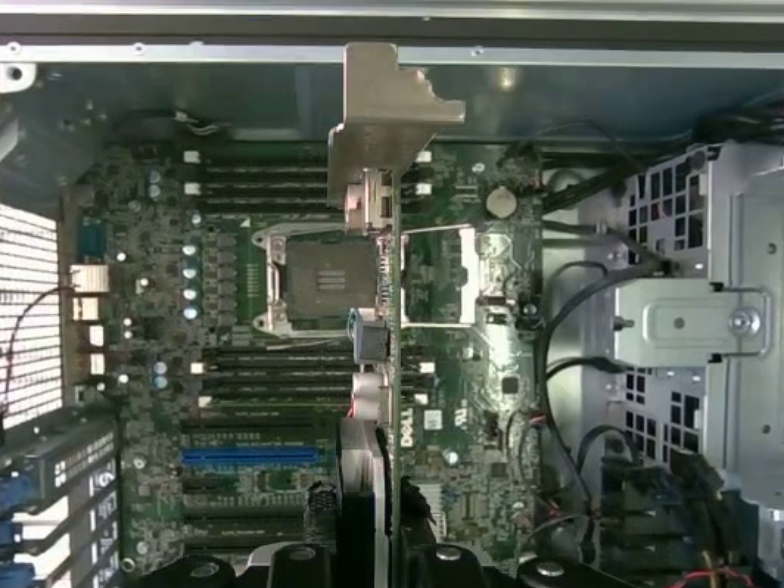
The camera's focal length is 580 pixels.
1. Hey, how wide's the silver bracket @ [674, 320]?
Roughly 1.9 inches.
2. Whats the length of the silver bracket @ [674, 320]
Roughly 3.4 inches.
